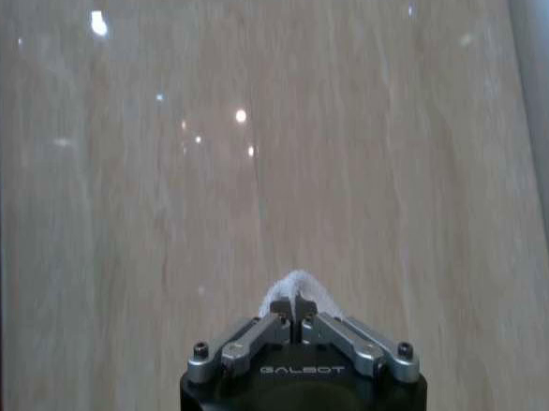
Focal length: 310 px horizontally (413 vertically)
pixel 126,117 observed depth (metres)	0.32
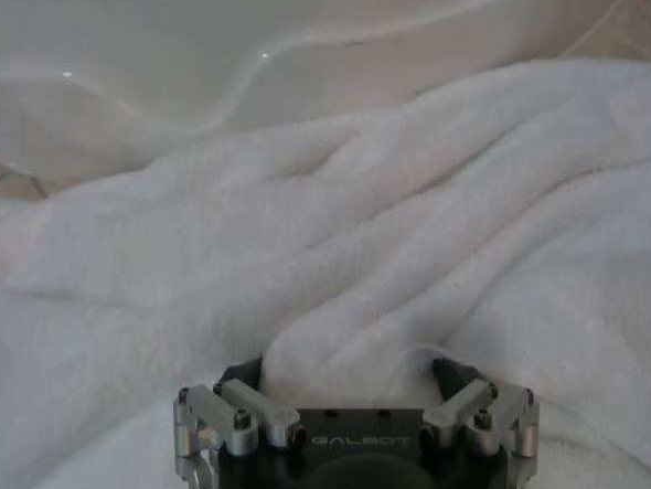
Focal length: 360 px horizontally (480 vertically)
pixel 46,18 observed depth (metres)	0.22
